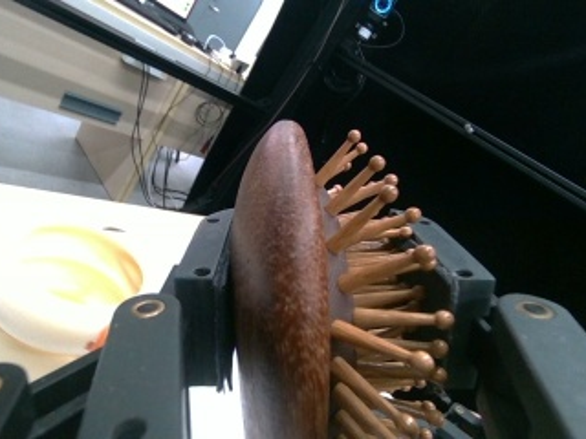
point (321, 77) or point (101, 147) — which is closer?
point (321, 77)

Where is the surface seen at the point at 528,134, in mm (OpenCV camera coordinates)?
(624, -226, 1082)

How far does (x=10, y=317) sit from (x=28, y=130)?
1938 millimetres

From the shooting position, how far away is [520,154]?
1.058 m

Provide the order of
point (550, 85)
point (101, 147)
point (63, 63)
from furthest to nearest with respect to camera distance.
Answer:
point (101, 147) > point (63, 63) > point (550, 85)

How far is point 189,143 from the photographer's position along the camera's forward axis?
1.749 m

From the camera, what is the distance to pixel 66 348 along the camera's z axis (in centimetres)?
20.8

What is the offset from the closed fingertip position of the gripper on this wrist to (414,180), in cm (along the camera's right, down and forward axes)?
(38.3, -13.3, 117.8)

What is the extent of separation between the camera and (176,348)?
2.40 inches

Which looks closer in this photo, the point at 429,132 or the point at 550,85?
the point at 550,85

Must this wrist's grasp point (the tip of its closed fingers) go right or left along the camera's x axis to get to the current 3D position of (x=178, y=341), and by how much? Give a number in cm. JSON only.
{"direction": "left", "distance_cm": 2.2}

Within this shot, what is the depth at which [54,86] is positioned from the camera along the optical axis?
1.274 meters

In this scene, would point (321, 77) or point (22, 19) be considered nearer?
point (22, 19)

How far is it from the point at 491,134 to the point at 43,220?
1.120 m

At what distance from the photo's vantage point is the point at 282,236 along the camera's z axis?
2.90 inches

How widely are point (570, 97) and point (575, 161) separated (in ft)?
0.557

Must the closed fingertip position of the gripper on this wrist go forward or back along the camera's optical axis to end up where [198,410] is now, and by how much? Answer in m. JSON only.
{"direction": "forward", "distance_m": 0.208}

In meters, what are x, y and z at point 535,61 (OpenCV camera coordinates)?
(0.652, -0.427, 1.096)

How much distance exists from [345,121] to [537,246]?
75.1 centimetres

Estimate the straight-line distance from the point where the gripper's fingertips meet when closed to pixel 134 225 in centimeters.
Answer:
44.7

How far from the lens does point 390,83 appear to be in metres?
1.288

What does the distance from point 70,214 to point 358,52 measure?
122.0 cm

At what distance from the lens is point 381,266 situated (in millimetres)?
88

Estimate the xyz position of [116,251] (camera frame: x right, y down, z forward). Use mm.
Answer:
(-124, 22, 272)

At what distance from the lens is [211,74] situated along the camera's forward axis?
157.0 centimetres

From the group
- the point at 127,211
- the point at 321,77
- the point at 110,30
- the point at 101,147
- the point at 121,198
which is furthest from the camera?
the point at 101,147

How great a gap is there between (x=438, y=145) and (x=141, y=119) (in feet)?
3.595
